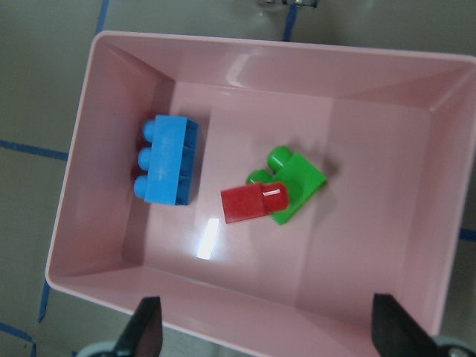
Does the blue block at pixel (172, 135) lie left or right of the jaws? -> Left
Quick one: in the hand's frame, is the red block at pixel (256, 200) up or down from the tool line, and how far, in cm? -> Up: 2.1 centimeters
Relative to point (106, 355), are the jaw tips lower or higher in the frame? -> Higher
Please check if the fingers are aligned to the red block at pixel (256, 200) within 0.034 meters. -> Yes
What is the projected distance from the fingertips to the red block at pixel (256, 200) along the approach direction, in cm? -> 15.2 centimeters
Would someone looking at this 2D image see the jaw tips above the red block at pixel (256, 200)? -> No
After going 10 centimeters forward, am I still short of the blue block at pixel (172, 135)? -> Yes
